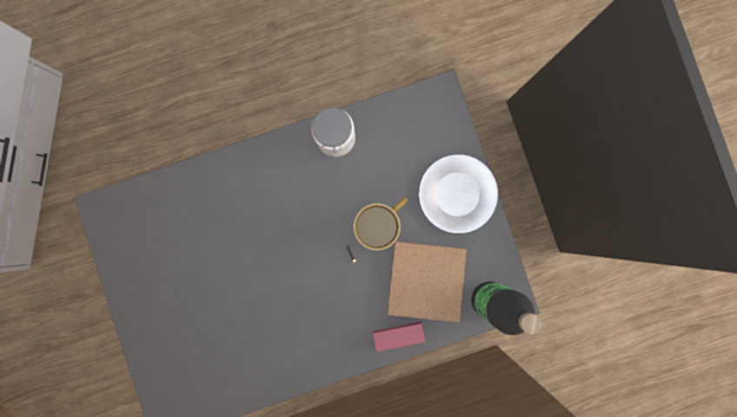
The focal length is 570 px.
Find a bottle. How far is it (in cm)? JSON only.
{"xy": [505, 308], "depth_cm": 94.9}
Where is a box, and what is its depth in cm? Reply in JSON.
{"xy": [427, 281], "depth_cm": 114.5}
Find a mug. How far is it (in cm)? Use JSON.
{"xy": [378, 225], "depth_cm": 117.0}
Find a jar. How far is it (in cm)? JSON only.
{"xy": [334, 131], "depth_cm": 105.0}
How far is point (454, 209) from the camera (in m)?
1.171
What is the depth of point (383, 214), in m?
1.171
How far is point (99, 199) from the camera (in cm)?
117.7
